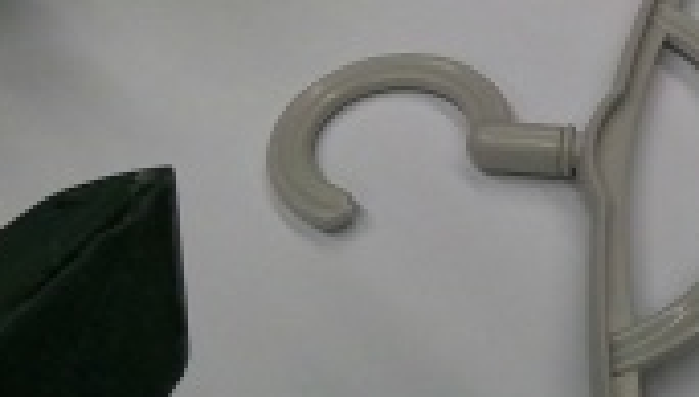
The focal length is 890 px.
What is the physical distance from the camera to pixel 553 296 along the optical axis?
210 mm

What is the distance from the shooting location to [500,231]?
224 millimetres

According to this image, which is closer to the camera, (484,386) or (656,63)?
(484,386)

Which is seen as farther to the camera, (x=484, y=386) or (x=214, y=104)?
(x=214, y=104)

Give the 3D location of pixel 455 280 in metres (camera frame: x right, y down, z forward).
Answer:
(0.026, 0.020, 0.217)

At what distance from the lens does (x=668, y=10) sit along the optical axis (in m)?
0.26

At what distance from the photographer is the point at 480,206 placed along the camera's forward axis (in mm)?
230

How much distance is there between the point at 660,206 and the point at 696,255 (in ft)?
0.06

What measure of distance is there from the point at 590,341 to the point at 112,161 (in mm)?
141

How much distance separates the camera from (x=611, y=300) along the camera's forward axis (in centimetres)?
20.5

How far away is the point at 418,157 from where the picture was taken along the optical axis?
0.24m

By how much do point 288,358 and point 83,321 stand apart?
140 mm

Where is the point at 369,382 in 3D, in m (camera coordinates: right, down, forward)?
(0.006, 0.041, 0.205)

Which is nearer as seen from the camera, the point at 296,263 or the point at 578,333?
the point at 578,333

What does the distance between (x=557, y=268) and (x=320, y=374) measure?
61 mm

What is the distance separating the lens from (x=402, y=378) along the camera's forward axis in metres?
0.20

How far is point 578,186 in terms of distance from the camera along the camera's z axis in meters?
0.23

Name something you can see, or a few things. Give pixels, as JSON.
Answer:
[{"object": "hanger", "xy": [602, 272]}]
